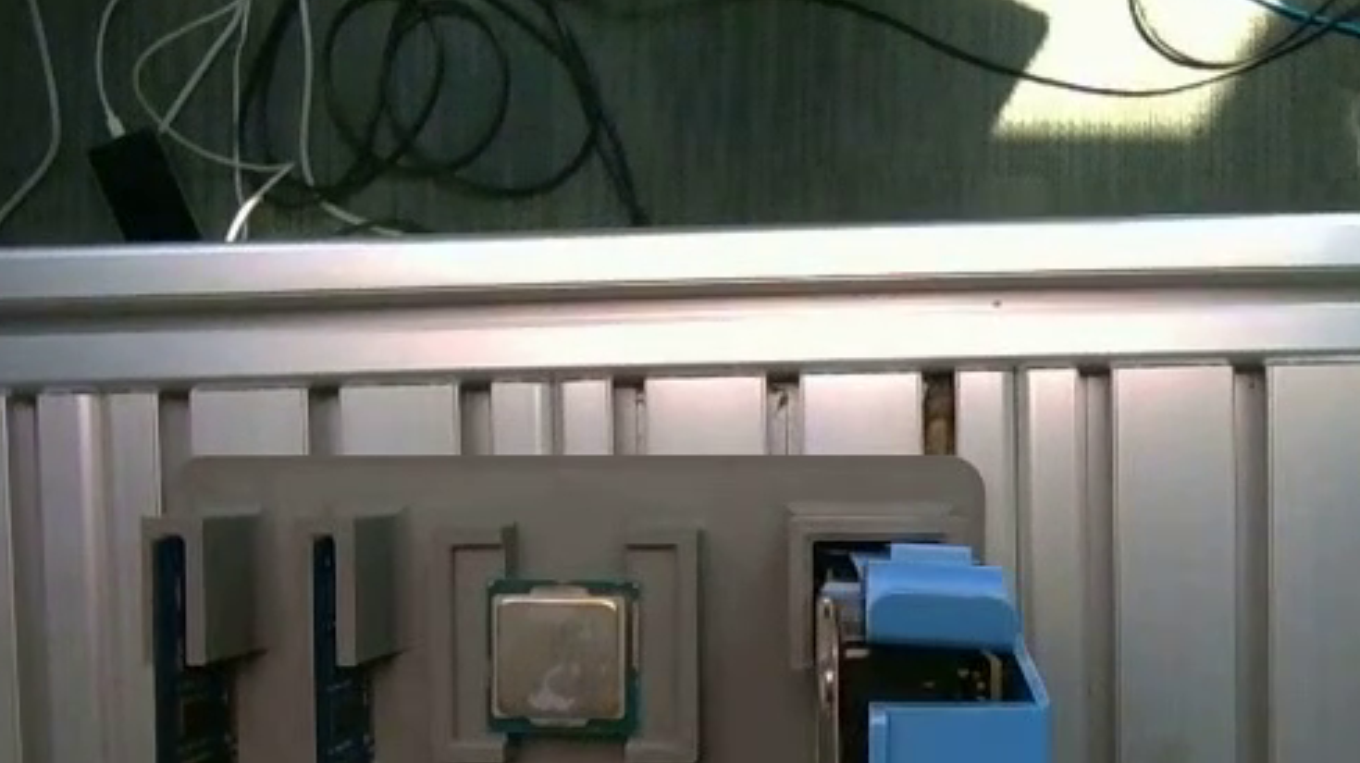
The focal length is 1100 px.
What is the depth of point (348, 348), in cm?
28.4
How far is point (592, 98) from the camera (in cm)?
111.7
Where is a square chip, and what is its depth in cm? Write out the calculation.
Pixel: (559, 636)
Edge pixels: (562, 584), (562, 731)
Span in the image = 731 − 584 = 147 px
True span ≈ 3.6 cm
Distance from the camera = focal length × true span / span in the image = 1100 × 3.6 / 147 = 26.9 cm
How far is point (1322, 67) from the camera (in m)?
1.102
